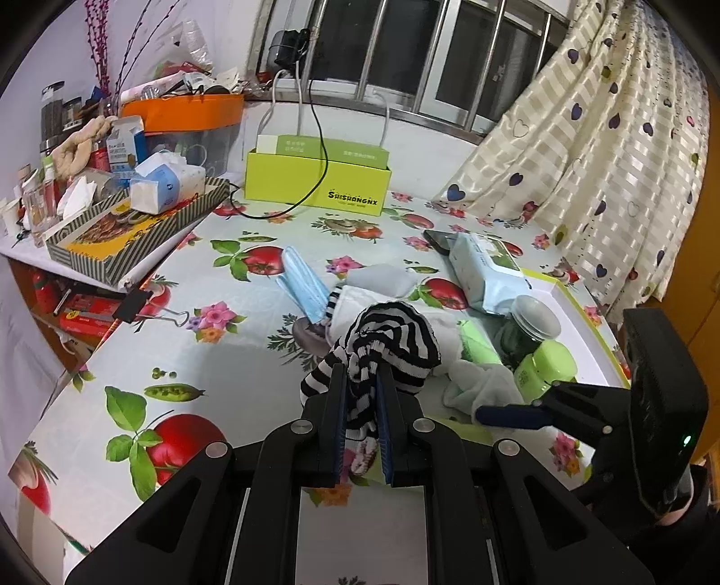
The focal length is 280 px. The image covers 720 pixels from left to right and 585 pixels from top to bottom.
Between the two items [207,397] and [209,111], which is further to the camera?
[209,111]

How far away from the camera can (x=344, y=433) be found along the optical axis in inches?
3.48

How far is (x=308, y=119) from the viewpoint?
560 millimetres

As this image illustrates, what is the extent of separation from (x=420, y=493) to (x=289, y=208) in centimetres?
47.6

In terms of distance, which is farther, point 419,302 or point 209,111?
point 209,111

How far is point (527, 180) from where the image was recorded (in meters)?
0.564

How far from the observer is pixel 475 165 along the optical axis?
59.2 cm

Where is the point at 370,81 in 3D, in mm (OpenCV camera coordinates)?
(32, -571, 548)

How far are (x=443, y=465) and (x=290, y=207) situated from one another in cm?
50.0

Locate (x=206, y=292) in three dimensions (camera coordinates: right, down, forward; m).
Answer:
(-0.168, -0.011, 0.275)

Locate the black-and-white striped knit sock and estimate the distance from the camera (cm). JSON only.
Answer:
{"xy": [387, 347], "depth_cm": 12.8}

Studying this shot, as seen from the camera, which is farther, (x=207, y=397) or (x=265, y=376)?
(x=265, y=376)

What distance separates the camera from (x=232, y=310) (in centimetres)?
26.5

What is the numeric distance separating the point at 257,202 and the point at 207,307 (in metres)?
0.292

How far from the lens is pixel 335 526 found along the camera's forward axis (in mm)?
137

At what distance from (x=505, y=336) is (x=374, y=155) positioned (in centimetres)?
37.1

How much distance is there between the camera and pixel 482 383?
206 mm

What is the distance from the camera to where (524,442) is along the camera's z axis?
207mm

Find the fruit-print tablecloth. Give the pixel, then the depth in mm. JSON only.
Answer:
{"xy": [216, 360], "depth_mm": 216}
